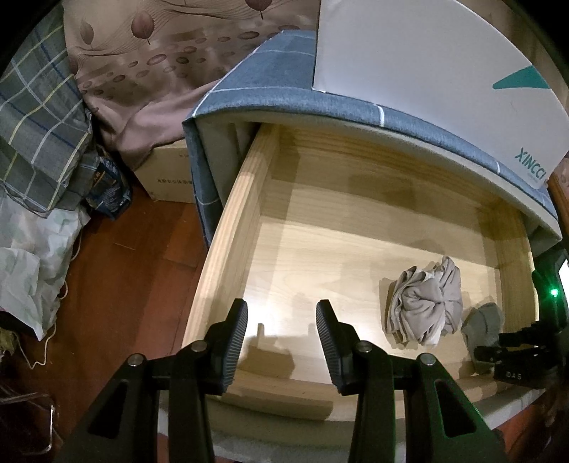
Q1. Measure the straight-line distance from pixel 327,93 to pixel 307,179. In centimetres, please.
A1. Looks like 14.6 centimetres.

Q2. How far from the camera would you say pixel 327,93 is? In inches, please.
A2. About 4.6 inches from the camera.

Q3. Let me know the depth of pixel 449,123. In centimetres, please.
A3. Maybe 11.2 centimetres.

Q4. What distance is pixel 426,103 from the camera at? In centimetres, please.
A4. Pixel 426,103 sits about 10.6 centimetres away.

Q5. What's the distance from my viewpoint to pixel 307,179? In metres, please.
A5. It's about 0.262 metres away.

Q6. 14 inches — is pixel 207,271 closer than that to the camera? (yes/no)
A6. Yes

